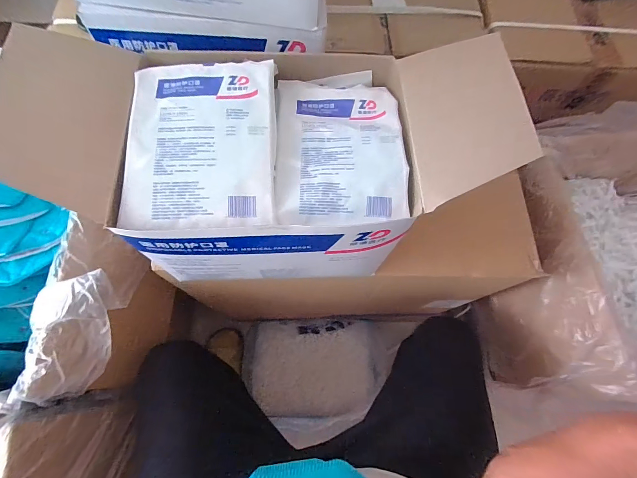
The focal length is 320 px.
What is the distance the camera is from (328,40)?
607mm

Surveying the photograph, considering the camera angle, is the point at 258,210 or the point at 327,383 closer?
the point at 258,210

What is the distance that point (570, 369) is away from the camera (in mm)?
482

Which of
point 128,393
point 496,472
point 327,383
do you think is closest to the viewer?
point 496,472

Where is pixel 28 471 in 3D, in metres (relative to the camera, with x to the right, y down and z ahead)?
(-0.320, 0.256, 0.349)

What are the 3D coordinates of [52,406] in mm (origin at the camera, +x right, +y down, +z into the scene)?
(-328, 207, 391)

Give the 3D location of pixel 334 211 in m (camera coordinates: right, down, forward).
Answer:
(0.014, -0.025, 0.290)

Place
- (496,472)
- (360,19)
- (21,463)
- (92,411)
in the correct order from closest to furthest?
(496,472) < (21,463) < (92,411) < (360,19)

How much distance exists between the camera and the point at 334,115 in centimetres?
34.0

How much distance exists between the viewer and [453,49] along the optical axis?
0.323 m

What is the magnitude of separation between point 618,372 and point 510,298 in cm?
17.5

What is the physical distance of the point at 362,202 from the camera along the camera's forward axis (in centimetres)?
29.2

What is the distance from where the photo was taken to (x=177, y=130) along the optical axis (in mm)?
286

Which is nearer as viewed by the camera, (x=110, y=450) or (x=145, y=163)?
(x=145, y=163)

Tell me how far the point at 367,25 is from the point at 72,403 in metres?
0.782

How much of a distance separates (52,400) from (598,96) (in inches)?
42.32

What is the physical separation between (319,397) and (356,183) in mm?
707

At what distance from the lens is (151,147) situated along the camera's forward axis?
0.912ft

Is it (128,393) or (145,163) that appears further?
(128,393)

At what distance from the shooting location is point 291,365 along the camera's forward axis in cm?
83.2

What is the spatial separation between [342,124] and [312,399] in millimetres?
731

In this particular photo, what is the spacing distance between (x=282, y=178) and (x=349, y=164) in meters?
0.066

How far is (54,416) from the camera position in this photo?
38.4cm
